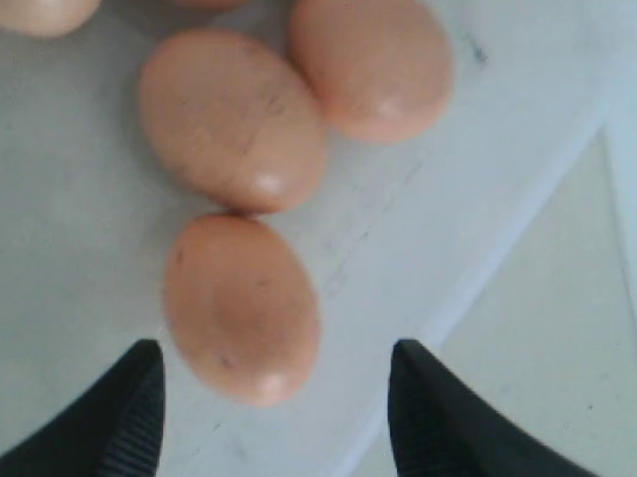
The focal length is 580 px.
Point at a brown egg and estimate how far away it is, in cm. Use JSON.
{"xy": [232, 119], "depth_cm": 15.2}
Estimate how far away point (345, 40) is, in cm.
15.9
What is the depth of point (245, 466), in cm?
20.8
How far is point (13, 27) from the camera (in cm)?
13.5
